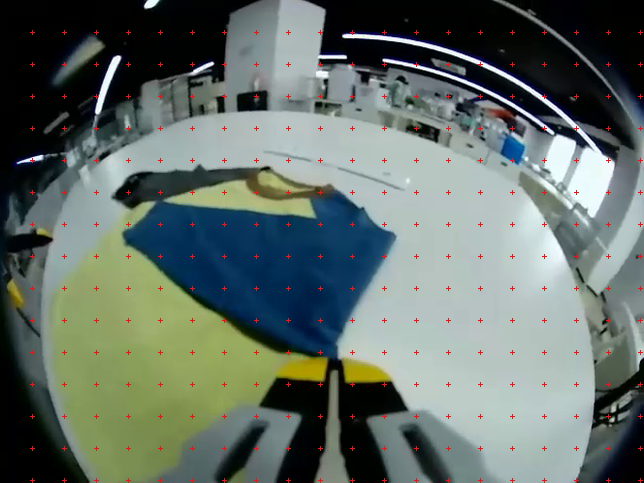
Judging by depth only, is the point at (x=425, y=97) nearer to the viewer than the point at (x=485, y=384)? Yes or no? no
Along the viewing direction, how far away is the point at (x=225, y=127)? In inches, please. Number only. 24.2
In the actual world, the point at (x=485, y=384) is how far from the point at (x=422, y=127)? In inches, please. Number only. 182.0
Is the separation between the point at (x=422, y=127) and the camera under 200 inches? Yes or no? yes
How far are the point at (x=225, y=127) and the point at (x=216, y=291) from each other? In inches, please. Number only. 30.2
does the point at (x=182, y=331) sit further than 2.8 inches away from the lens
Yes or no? yes
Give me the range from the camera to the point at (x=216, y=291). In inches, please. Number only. 5.8
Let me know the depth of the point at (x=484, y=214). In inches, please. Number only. 11.1
